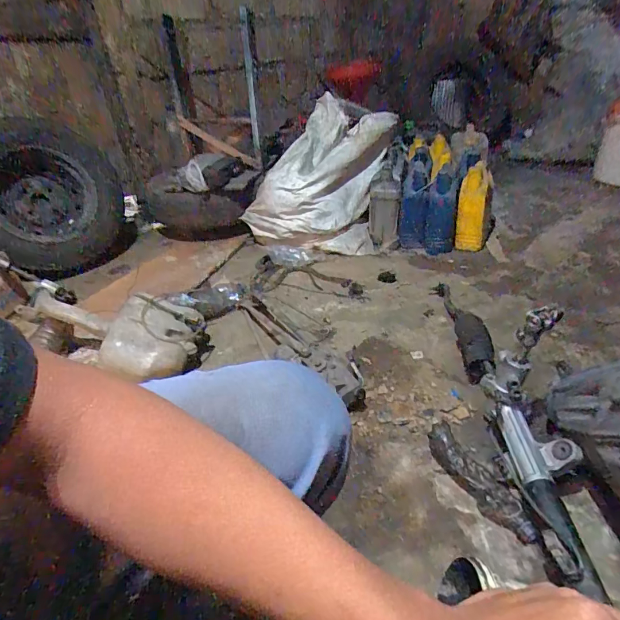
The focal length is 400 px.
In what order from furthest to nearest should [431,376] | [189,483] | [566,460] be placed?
[431,376] → [566,460] → [189,483]

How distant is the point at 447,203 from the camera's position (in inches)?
61.68

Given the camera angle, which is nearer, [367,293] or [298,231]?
[367,293]

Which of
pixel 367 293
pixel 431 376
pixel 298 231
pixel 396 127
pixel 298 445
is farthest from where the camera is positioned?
pixel 396 127

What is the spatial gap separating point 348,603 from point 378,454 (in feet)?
2.085

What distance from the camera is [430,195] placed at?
1581 mm

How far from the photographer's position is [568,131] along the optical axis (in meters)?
2.101

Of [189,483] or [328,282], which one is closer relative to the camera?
[189,483]

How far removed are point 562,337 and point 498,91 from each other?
1.419m

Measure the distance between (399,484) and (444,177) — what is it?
1.222 metres

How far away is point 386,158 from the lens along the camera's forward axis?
1.634m

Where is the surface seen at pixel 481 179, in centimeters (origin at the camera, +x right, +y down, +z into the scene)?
(61.9, -47.0, 145.6)

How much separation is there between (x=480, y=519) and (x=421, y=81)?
1.569 meters

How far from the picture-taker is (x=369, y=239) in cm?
154.2

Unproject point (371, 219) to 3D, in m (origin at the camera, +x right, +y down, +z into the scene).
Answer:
(0.237, -0.350, 1.555)

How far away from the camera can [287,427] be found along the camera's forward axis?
0.286 meters

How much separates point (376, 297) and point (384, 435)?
57.1 centimetres

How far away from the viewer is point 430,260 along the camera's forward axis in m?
1.592

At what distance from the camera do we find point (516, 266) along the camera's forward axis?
1372mm

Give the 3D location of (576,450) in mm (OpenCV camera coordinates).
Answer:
(429, 226, 652)

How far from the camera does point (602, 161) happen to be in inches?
81.97

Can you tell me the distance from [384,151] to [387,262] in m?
0.464
